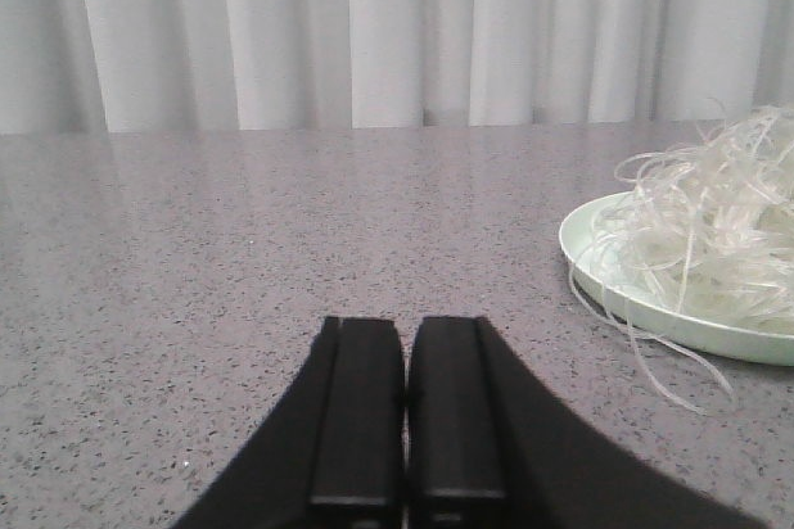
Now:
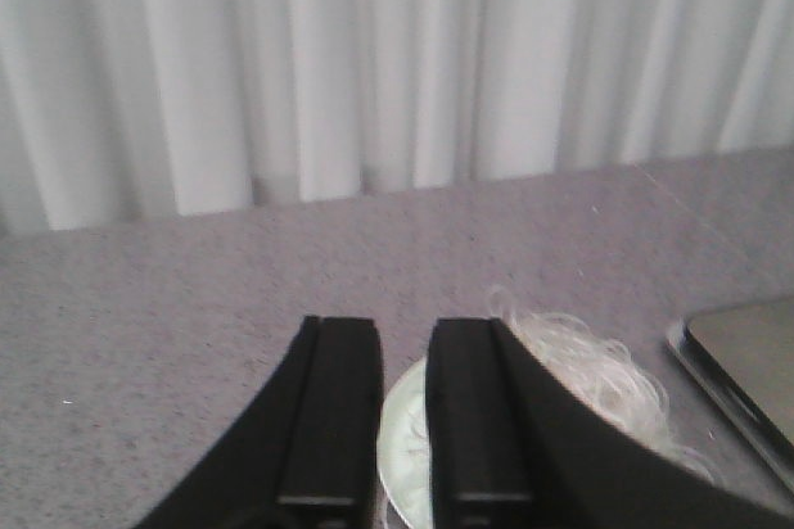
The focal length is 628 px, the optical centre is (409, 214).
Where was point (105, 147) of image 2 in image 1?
[298, 56]
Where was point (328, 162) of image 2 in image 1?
[501, 85]
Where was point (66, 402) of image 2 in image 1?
[239, 209]
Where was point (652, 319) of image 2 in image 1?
out of view
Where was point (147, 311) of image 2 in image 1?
[318, 170]
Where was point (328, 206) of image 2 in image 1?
[497, 128]
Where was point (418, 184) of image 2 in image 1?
[593, 119]
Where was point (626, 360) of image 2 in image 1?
out of view
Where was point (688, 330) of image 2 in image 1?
out of view
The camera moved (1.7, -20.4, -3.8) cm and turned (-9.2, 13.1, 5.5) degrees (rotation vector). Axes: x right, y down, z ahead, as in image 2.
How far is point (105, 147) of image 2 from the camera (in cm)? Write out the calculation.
Same point in image 1: (298, 56)
Lens distortion: small
Without the rotation = (298, 56) rotated by (9.2, -13.1, -5.5) degrees = (107, -53)
Shift in y = -53 - 147 = -200 px
Pixels from centre = -53 - 214 = -267 px
Depth = (focal length * move down - pixels from centre * move ahead) / shift = (628 * (-20.4) - (-267) * (-3.8)) / (-200) = (-12811.2 - 1014.6) / (-200) = -13825.8 / (-200) = 69.1 cm
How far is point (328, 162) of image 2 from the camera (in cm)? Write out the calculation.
Same point in image 1: (501, 85)
Lens distortion: small
Without the rotation = (501, 85) rotated by (9.2, -13.1, -5.5) degrees = (339, -26)
Shift in y = -26 - 162 = -188 px
Pixels from centre = -26 - 214 = -240 px
Depth = (focal length * move down - pixels from centre * move ahead) / shift = (628 * (-20.4) - (-240) * (-3.8)) / (-188) = (-12811.2 - 912) / (-188) = -13723.2 / (-188) = 73.0 cm
